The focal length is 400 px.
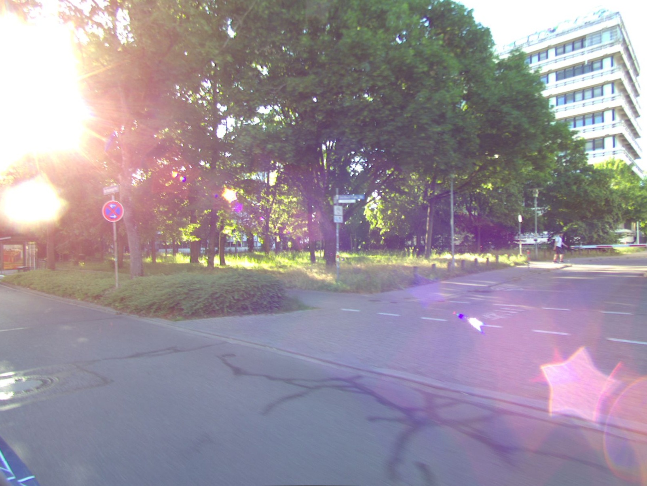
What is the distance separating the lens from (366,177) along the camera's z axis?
16.4m

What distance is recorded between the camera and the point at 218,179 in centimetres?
1703

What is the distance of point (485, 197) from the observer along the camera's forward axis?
31786 mm

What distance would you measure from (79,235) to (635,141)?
283 feet

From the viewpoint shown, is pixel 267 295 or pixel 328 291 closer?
pixel 267 295

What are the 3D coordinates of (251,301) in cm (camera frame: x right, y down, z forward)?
(-167, 130, 925)

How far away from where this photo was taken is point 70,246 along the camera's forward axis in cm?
3477

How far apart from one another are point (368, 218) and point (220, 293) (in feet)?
88.0

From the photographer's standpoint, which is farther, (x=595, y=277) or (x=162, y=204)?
(x=162, y=204)

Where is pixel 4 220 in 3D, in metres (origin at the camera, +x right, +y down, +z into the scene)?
(-28.91, -2.02, 35.85)

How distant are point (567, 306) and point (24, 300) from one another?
17.0 m

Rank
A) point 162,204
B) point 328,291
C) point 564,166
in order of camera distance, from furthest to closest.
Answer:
point 564,166
point 162,204
point 328,291

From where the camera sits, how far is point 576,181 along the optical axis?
3221 cm

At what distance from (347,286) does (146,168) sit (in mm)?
9730

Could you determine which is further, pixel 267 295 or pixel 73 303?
pixel 73 303

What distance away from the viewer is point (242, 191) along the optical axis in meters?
20.1

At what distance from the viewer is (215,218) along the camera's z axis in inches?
781

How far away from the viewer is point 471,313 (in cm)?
815

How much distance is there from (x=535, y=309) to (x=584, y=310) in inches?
33.1

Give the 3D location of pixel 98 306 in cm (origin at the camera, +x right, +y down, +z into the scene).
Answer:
(-637, 174, 1127)

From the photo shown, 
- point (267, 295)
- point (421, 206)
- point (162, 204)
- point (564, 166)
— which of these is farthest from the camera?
point (564, 166)

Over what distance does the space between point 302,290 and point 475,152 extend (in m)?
8.95

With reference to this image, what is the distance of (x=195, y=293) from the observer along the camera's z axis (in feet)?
30.4
